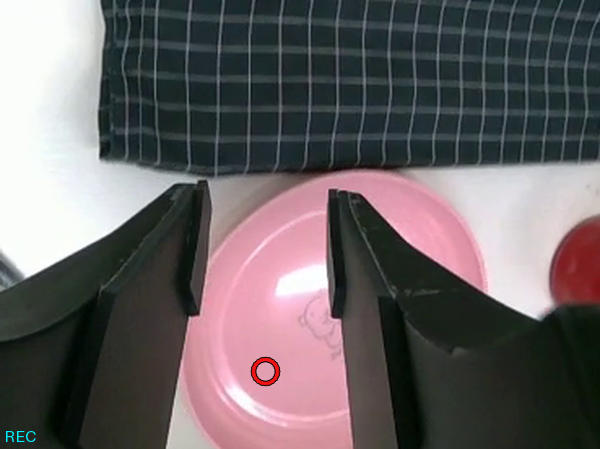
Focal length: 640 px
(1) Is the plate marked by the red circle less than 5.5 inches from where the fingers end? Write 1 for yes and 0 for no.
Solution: 0
